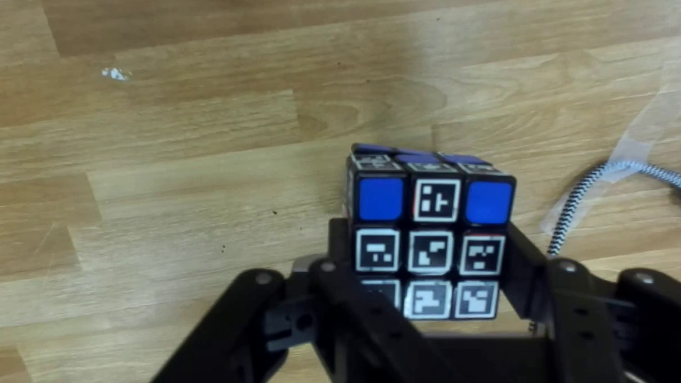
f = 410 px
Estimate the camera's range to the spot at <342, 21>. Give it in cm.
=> 19.7 cm
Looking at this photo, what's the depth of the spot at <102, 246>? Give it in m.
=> 0.225 m
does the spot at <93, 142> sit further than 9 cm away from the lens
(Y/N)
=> Y
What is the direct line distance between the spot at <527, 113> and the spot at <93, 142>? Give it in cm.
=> 22.2 cm
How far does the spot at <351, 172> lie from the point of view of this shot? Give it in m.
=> 0.151 m
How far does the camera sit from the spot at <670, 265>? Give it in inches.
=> 9.9 in
